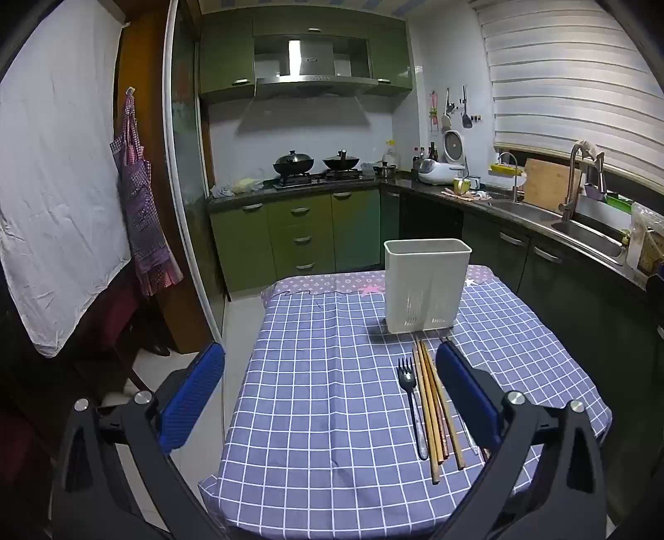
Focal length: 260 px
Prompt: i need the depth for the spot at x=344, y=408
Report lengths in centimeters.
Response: About 31.5 cm.

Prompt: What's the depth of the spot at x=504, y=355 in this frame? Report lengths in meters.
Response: About 0.355 m.

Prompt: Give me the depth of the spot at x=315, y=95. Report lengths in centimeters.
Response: About 184.9 cm.

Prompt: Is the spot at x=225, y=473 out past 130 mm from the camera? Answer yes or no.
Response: Yes.

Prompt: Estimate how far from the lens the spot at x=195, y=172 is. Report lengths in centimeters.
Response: About 140.4 cm.

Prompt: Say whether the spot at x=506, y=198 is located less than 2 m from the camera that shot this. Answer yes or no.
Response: Yes.

